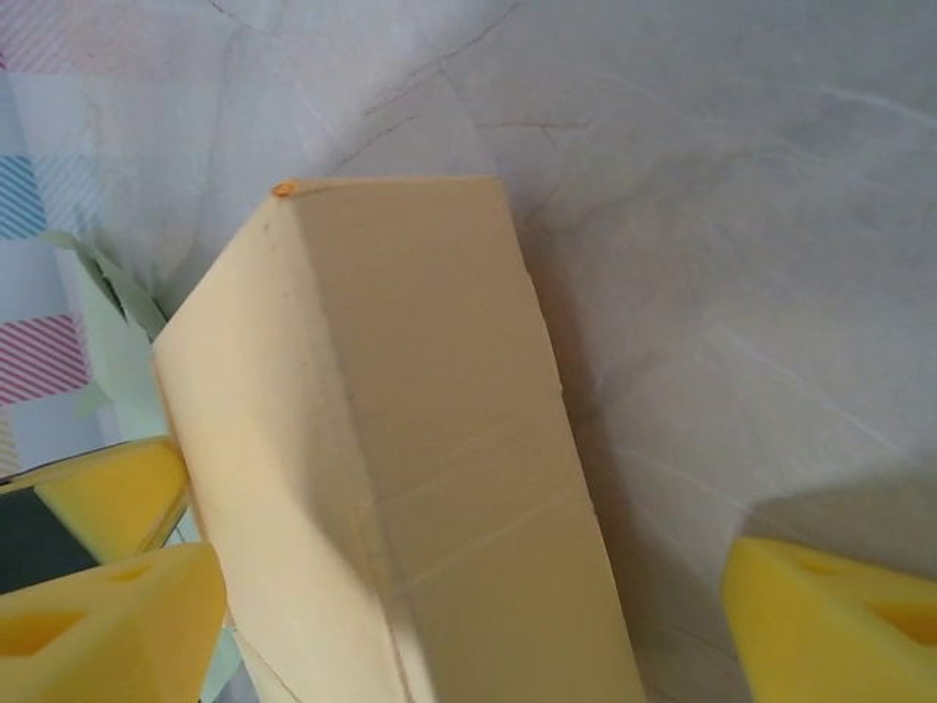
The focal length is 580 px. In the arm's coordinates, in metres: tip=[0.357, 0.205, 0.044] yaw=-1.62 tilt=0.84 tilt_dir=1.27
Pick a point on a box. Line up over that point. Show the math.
Box: pixel (425, 440)
Where the gripper would land: (470, 570)
Gap right in the image ≈ -0.003 m
Gap up in the image ≈ 0.024 m
Image right, in the arm's axes = (cos(yaw), sin(yaw)) = (cos(-1.62), sin(-1.62)) = (-0.049, -0.999)
Image up, in the arm's axes = (-sin(yaw), cos(yaw)) = (0.999, -0.049)
Move = gap right × image right + gap up × image up = -0.003 × (-0.049, -0.999) + 0.024 × (0.999, -0.049) = (0.024, 0.002) m
Target = tip + move = (0.357, 0.205) + (0.024, 0.002) = (0.381, 0.207) m
Distance to move = √(0.024² + 0.002²) = 0.024 m
Already lined up (within 0.02 m)? 0.024 ≥ 0.02, so no
